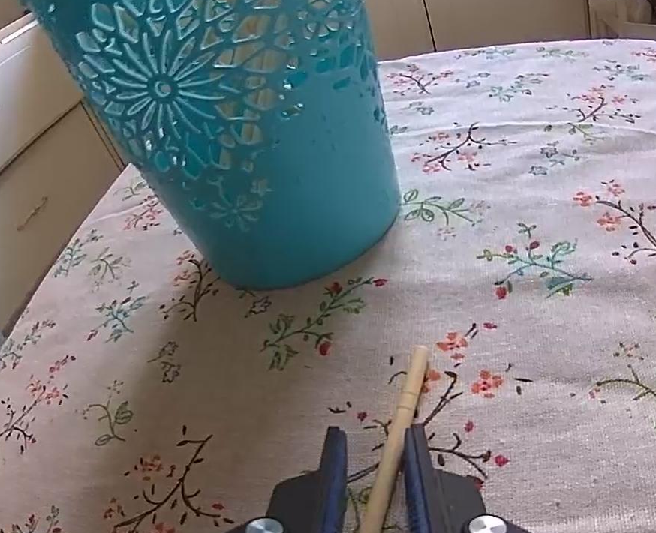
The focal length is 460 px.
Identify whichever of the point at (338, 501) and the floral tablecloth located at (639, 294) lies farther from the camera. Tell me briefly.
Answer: The floral tablecloth located at (639, 294) is further.
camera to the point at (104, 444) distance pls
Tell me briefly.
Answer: Somewhere near 16.2 centimeters.
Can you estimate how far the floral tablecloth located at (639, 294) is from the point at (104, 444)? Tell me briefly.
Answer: It comes to 21.0 centimeters.
